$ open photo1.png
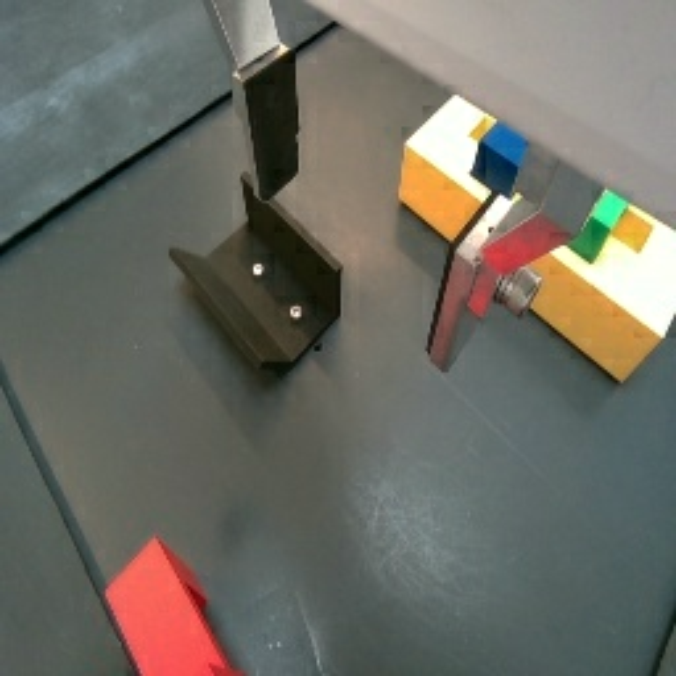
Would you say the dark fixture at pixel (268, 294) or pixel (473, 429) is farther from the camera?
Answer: the dark fixture at pixel (268, 294)
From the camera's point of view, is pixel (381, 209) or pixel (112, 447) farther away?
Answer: pixel (381, 209)
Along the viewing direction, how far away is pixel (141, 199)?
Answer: 42.7 cm
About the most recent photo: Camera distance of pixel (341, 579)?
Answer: 27.3 cm
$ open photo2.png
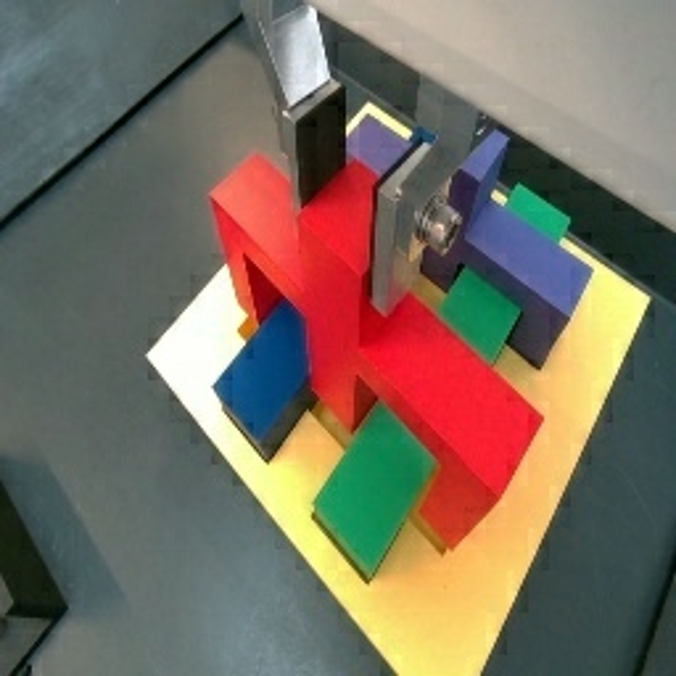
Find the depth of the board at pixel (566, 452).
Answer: 22.7 cm
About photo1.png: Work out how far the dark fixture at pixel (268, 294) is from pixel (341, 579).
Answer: 18.6 cm
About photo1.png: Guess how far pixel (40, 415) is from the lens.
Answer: 32.4 cm
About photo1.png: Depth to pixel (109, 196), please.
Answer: 42.9 cm
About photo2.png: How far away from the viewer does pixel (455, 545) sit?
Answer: 20.1 cm
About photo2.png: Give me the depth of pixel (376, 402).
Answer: 21.1 cm
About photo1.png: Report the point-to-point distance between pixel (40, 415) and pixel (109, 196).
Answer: 18.9 cm
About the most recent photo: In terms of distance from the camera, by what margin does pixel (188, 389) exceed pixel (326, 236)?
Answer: 10.8 cm
